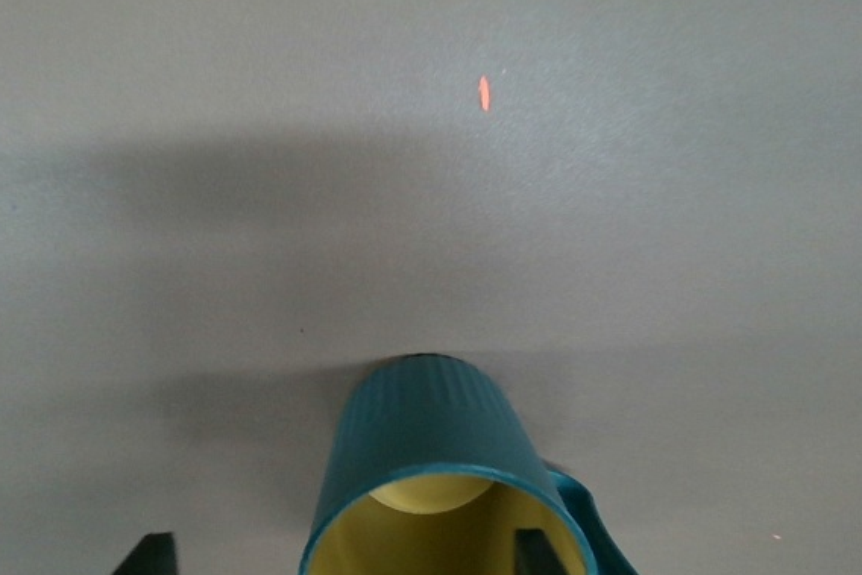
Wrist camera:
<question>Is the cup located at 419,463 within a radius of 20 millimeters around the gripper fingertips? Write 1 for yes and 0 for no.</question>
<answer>0</answer>
